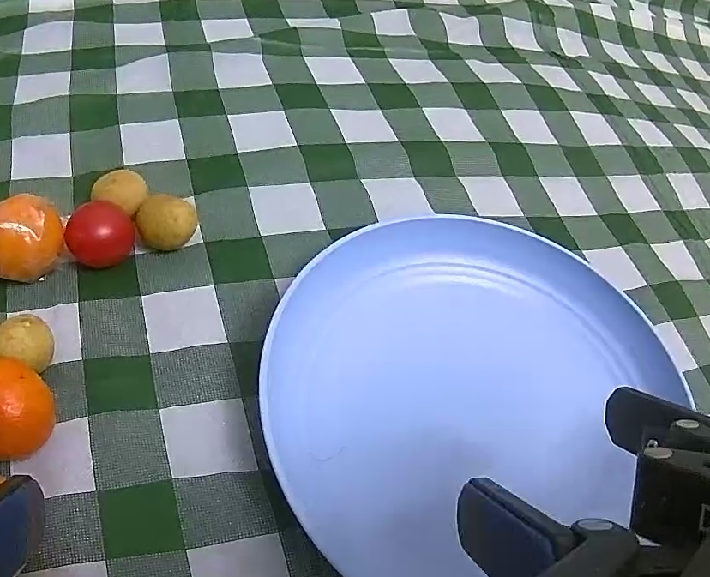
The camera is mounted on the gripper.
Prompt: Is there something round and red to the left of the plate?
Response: Yes, there is a round red item to the left of the plate.

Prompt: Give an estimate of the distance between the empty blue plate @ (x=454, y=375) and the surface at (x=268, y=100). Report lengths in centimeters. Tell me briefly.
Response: About 19.7 cm apart.

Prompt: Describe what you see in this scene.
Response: A light blue plate with nothing on it sits on a green and white checkered cloth. To the left are several round items that look like fruit, in orange, red and yellowish brown. Dark gripper fingers reach in at the lower right, and another dark piece shows at the lower left.

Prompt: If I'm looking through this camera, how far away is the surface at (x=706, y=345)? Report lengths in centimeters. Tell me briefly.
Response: 33.2 cm.

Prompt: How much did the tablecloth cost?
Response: The photo can't show what the tablecloth cost, so I can't tell.

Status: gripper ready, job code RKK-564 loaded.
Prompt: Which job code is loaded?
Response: Job code RKK-564.

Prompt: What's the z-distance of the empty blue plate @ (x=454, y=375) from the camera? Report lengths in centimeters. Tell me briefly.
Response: 27.5 cm or so.

